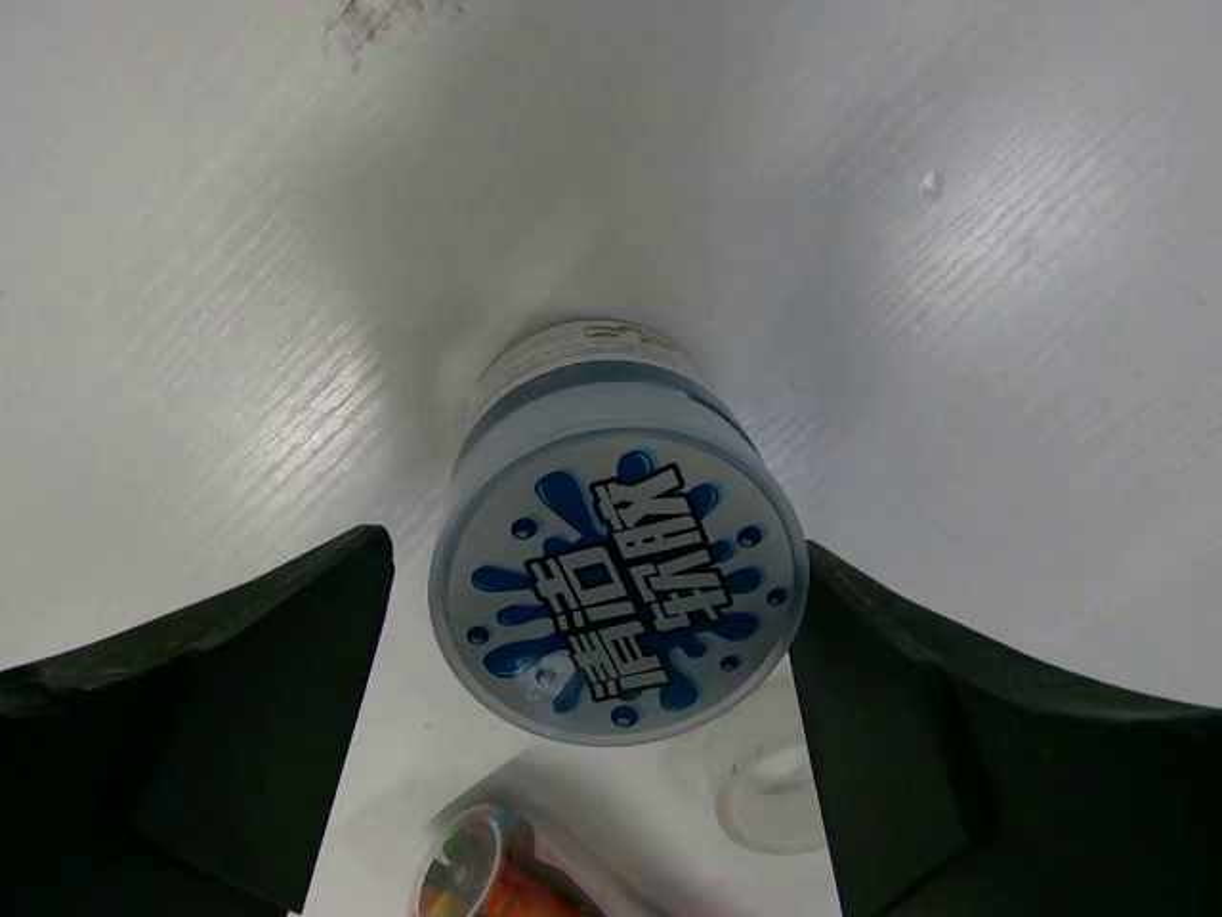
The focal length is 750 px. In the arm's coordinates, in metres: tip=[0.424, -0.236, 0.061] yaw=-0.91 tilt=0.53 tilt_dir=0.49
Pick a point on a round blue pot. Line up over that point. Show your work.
Round blue pot: at (611, 583)
Going straight down, the gripper lands at: (580, 549)
Error right in the picture ≈ 0.003 m
Error up in the picture ≈ 0.008 m, after correcting for the viewing angle (in raw pixels, the point is below the landing spot)
Picture right, in the arm's axes = (cos(yaw), sin(yaw)) = (cos(-0.91), sin(-0.91)) = (0.614, -0.790)
Picture up, in the arm's axes = (-sin(yaw), cos(yaw)) = (0.790, 0.614)
Move = error right * picture right + error up * picture up = 0.003 * (0.614, -0.790) + 0.008 * (0.790, 0.614) = (0.008, 0.003) m
New position = tip + move = (0.424, -0.236) + (0.008, 0.003) = (0.432, -0.233) m
Distance to move = sqrt(0.008^2 + 0.003^2) = 0.009 m
Lined up already (within 0.02 m)? 0.009 < 0.02, so yes
